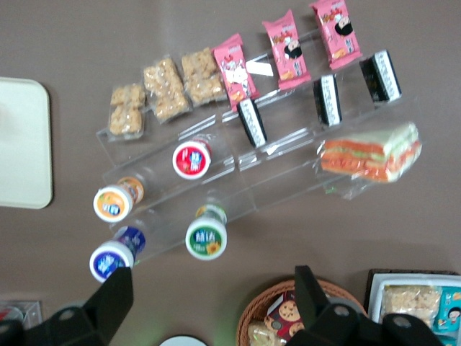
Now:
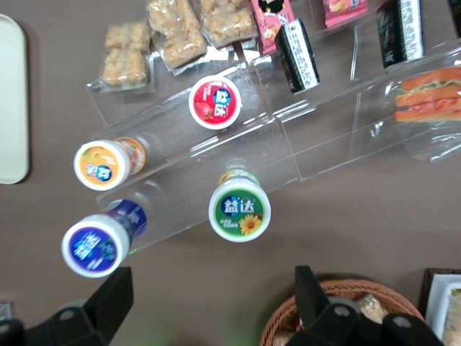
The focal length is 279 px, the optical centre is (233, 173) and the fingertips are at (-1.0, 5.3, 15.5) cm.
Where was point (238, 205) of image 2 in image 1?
[205, 236]
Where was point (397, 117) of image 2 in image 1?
[322, 166]
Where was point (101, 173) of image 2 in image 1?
[112, 210]
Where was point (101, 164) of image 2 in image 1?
[112, 204]
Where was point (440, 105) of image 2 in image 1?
[343, 164]
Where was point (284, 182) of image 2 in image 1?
[244, 212]
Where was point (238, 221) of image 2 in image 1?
[205, 246]
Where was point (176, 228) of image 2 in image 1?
[167, 246]
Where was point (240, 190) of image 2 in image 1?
[205, 227]
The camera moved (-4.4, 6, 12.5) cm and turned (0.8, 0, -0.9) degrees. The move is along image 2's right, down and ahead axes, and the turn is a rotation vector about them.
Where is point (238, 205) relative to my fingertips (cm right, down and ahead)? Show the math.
Same point in image 1: (205, 236)
Lens distortion: small
Without the rotation = (205, 236) rotated by (-0.8, 0, 0.9) degrees = (204, 240)
Shift in y = 240 − 205 = 35 px
Pixels from centre = 240 − 173 = 67 px
Depth = (focal length × move down − pixels from centre × move ahead) / shift = (279 × 6 − 67 × 12.5) / 35 = (1674 − 837.5) / 35 = 836.5 / 35 = 23.9 cm
Right of the camera = (x − centre x) × depth / focal length = (238 − 233) × 23.9 / 279 = 0.4 cm
Down from the camera = (y − centre y) × depth / focal length = (205 − 173) × 23.9 / 279 = 2.7 cm
From the fingertips = (right, down, depth) − fingertips = (0.4, 2.7, 23.9) − (-1.0, 5.3, 15.5) = (1.4, -2.6, 8.4) cm
Between the fingers? no
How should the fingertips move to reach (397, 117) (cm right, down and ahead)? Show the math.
Same point in image 1: (322, 166)
Lens distortion: small
Without the rotation = (322, 166) rotated by (-0.8, 0, 0.9) degrees = (322, 171)
Shift in x = 322 − 397 = -75 px
Pixels from centre = 322 − 233 = 89 px
Depth = (focal length × move right − pixels from centre × move ahead) / shift = (279 × (-4.4) − 89 × 12.5) / (-75) = (-1227.6 − 1112.5) / (-75) = -2340.1 / (-75) = 31.2 cm
Right of the camera ≈ 18.5 cm
Down from the camera ≈ -6.3 cm
From the fingertips = (right, down, depth) − fingertips = (18.5, -6.3, 31.2) − (-1.0, 5.3, 15.5) = (19.5, -11.6, 15.7) cm
Between the fingers? no
